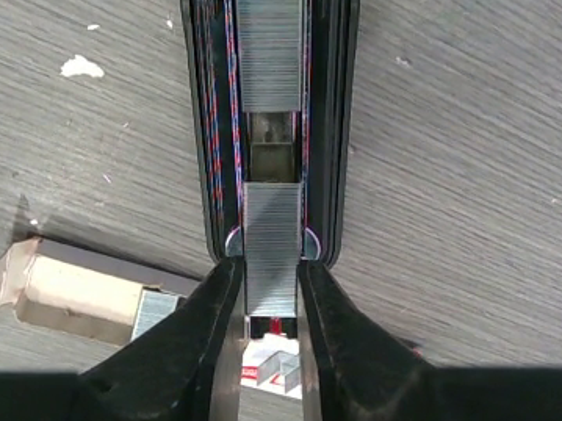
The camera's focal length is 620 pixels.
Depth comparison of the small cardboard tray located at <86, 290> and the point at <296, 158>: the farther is the small cardboard tray located at <86, 290>.
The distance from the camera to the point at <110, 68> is 6.1 inches.
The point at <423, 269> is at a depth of 8.2 inches.
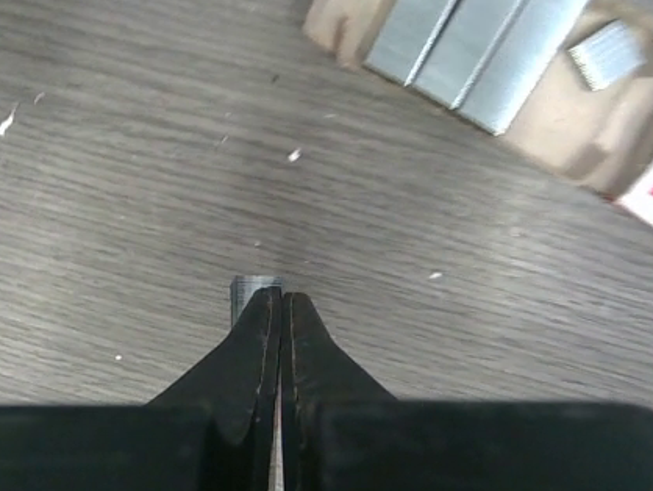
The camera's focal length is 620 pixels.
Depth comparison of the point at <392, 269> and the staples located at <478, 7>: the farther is the point at <392, 269>.
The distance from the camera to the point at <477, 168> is 6.3 inches.
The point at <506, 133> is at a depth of 6.1 inches.
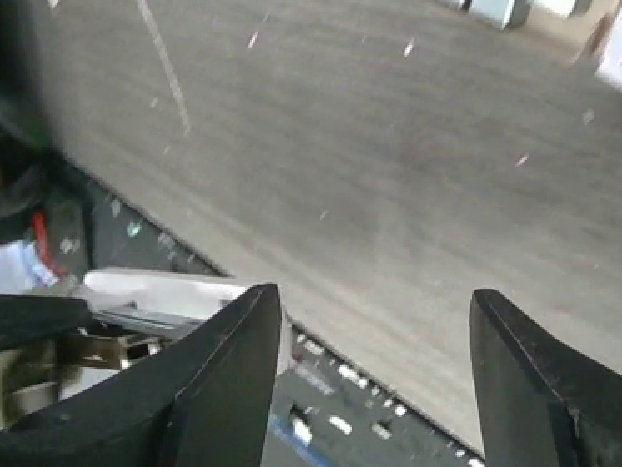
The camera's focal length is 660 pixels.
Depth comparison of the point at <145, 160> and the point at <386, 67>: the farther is the point at <145, 160>.
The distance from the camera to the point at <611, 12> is 5.6 inches.
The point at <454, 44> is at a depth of 7.1 inches.
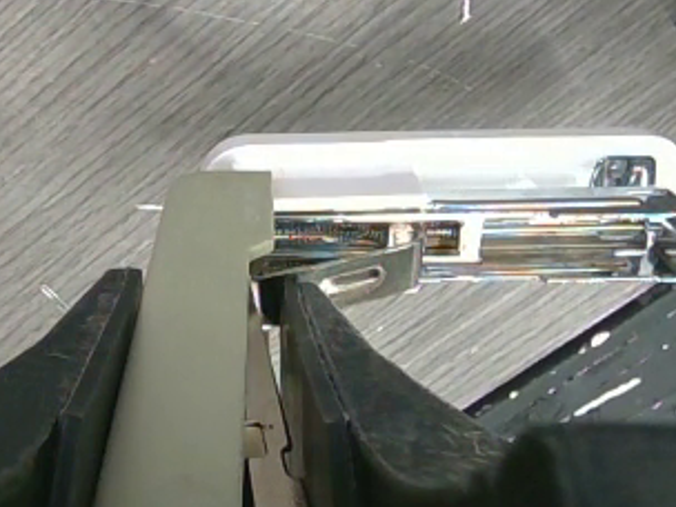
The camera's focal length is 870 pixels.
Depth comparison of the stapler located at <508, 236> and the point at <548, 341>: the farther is the point at <548, 341>.
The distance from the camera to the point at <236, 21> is 8.2 inches.
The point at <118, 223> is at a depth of 9.0 inches.
